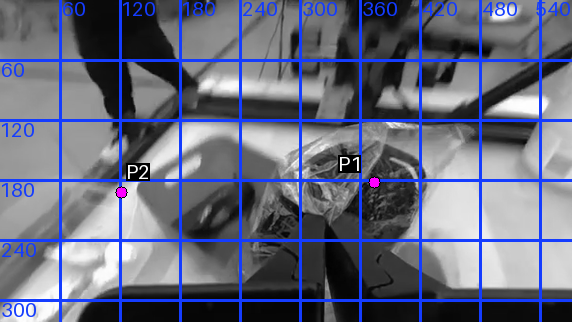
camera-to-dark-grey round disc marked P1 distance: 0.117 m
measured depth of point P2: 0.363 m
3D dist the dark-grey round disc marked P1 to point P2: 0.334 m
